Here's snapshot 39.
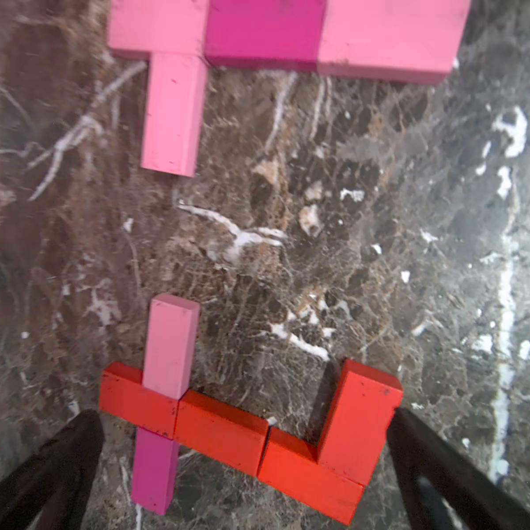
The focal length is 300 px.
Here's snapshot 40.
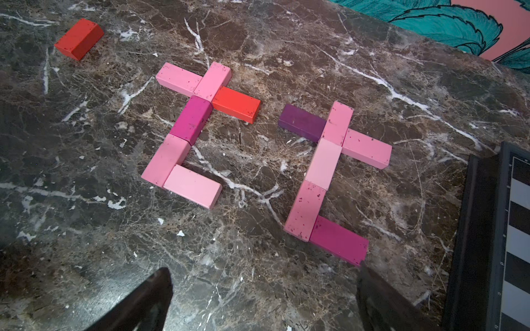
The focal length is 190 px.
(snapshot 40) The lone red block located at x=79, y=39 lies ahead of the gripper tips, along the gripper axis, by 260 mm.
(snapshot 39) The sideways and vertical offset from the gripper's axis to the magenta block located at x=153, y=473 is 65 mm to the left and 139 mm down.
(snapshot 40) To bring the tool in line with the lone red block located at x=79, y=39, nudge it left.
